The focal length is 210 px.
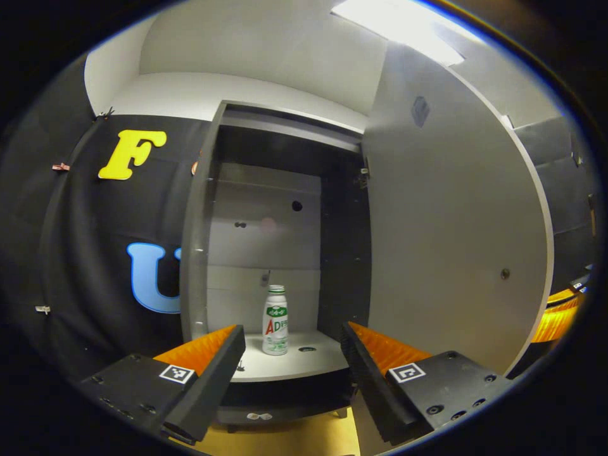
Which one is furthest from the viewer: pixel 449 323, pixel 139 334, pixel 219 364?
pixel 139 334

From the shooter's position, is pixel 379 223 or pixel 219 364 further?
pixel 379 223

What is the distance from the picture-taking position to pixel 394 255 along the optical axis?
345mm

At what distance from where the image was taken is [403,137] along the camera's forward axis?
0.323 metres

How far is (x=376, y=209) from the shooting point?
1.329 feet

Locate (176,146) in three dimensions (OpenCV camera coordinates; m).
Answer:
(-0.559, -0.417, 0.703)

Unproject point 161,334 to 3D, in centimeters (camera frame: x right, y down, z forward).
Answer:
(-51.3, 44.3, 50.7)

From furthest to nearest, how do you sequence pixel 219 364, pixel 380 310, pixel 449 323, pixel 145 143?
1. pixel 145 143
2. pixel 380 310
3. pixel 449 323
4. pixel 219 364

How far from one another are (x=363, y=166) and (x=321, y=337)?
0.564 metres

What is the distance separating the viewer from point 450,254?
0.233 metres

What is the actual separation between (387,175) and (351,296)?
32.5 centimetres

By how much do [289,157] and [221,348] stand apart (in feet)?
1.755

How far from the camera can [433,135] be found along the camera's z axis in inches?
9.94

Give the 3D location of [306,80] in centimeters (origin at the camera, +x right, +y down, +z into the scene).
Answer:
(5.8, -154.9, 140.8)

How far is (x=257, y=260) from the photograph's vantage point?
0.586m

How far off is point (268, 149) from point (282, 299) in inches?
16.76

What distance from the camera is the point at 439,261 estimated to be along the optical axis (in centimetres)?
24.9

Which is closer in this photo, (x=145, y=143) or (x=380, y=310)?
(x=380, y=310)

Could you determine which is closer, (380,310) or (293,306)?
(380,310)

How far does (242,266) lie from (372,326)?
0.397 metres

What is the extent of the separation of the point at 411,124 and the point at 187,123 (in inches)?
38.44

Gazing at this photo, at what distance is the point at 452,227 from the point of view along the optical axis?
234 mm

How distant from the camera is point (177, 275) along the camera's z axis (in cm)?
58.8
